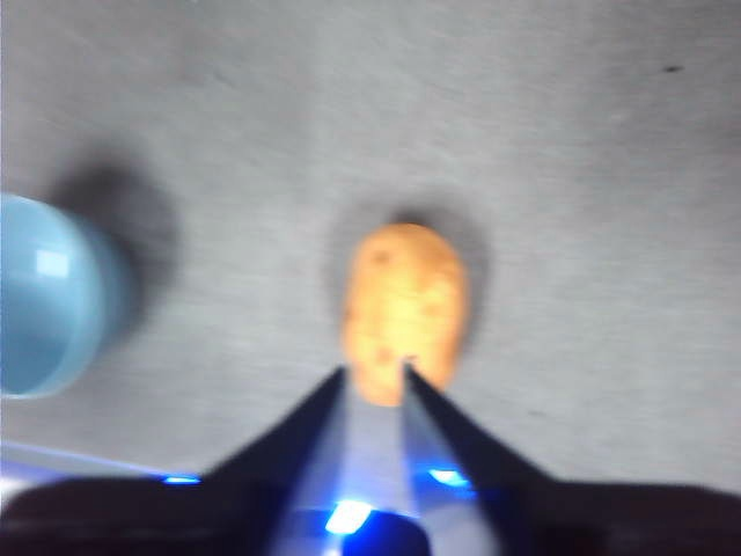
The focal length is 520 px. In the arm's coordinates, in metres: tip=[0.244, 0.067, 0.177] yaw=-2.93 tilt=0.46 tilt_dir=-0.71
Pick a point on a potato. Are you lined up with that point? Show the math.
Potato: pixel (408, 289)
Spot straight below the gripper: (451, 327)
Error right in the picture ≈ -0.021 m
Error up in the picture ≈ 0.019 m
Picture right, in the arm's axes = (cos(yaw), sin(yaw)) = (cos(-2.93), sin(-2.93)) = (-0.978, -0.210)
Picture up, in the arm's axes = (-sin(yaw), cos(yaw)) = (0.210, -0.978)
Move = error right × picture right + error up × picture up = -0.021 × (-0.978, -0.210) + 0.019 × (0.210, -0.978) = (0.025, -0.014) m
Target = tip + move = (0.244, 0.067) + (0.025, -0.014) = (0.269, 0.053) m
Distance to move = √(0.025² + (-0.014)²) = 0.029 m
Lined up (within 0.02 m)? 0.029 ≥ 0.02, so no
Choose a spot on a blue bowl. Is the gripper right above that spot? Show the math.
Blue bowl: pixel (67, 280)
Spot straight below the gripper: (451, 327)
Error right in the picture ≈ -0.262 m
Error up in the picture ≈ 0.017 m
Picture right, in the arm's axes = (cos(yaw), sin(yaw)) = (cos(-2.93), sin(-2.93)) = (-0.978, -0.210)
Picture up, in the arm's axes = (-sin(yaw), cos(yaw)) = (0.210, -0.978)
Move = error right × picture right + error up × picture up = -0.262 × (-0.978, -0.210) + 0.017 × (0.210, -0.978) = (0.260, 0.038) m
Target = tip + move = (0.244, 0.067) + (0.260, 0.038) = (0.504, 0.105) m
Distance to move = √(0.260² + 0.038²) = 0.263 m
Lined up (within 0.02 m)? 0.263 ≥ 0.02, so no
